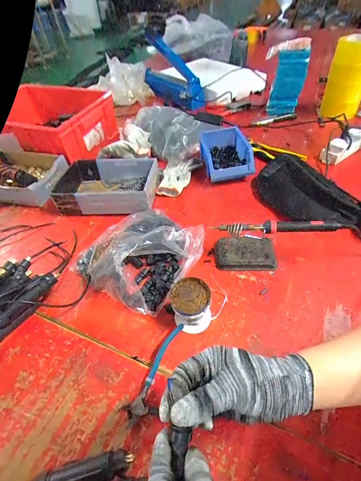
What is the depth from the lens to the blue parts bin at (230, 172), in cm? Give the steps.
Edges: (221, 128), (232, 180)
Physical size across the view ≈ 15.5 cm
Size in pixels = √((232 - 221)² + (180 - 128)²) = 53 px
Focal length ≈ 260 px
Distance from the camera = focal length · physical size / size in pixels = 260 · 15.5 / 53 = 76.0 cm
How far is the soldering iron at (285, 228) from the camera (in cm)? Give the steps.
Edges: (209, 228), (343, 226)
Physical size across the view ≈ 25.1 cm
Size in pixels = √((343 - 209)² + (228 - 226)²) = 134 px
Distance from the camera = focal length · physical size / size in pixels = 260 · 25.1 / 134 = 48.7 cm
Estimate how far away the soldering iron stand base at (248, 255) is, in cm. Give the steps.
Edges: (212, 252), (275, 253)
Physical size across the view ≈ 13.1 cm
Size in pixels = √((275 - 212)² + (253 - 252)²) = 63 px
Distance from the camera = focal length · physical size / size in pixels = 260 · 13.1 / 63 = 54.1 cm
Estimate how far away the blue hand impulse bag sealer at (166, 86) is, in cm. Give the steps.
Edges: (145, 36), (205, 99)
Physical size across the view ≈ 35.8 cm
Size in pixels = √((205 - 145)² + (99 - 36)²) = 87 px
Distance from the camera = focal length · physical size / size in pixels = 260 · 35.8 / 87 = 107.0 cm
